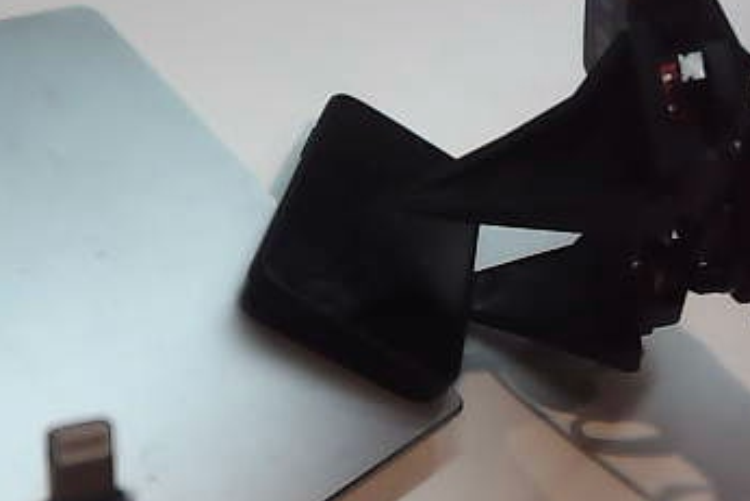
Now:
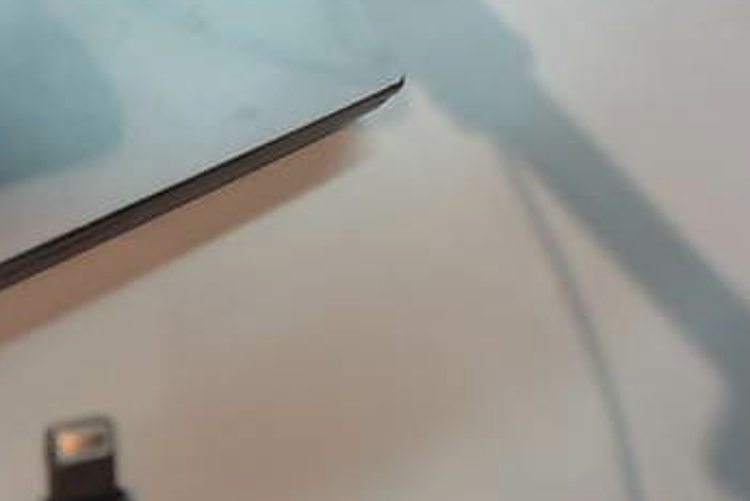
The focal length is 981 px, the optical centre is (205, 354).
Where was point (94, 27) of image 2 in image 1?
[227, 408]
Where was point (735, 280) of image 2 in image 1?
out of view
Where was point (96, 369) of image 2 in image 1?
out of view
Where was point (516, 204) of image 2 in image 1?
[575, 484]
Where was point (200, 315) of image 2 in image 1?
out of view
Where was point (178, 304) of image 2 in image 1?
out of view
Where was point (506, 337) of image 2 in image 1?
out of view
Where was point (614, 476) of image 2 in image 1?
out of view
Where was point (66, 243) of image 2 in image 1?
out of view
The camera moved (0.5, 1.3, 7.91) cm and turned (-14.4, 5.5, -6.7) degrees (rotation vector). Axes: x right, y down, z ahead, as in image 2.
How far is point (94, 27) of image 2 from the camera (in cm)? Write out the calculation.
Same point in image 1: (227, 408)
Lens distortion: small
With the camera's turn undone = (227, 408) rotated by (14.4, -5.5, 6.7) degrees = (140, 156)
Parallax in y = 156 − 27 = 129 px
Pixels from centre = 156 − 354 = -198 px
Depth = (focal length × move down − pixels from centre × move ahead) ÷ parallax = (981 × 1.3 − (-198) × 7.91) ÷ 129 = (1275.3 − (-1566.18)) ÷ 129 = 2841.48 ÷ 129 = 22.0 cm
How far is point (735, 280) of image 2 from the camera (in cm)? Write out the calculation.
Same point in image 1: out of view, so can't triangulate
Depth ≈ 33.8 cm
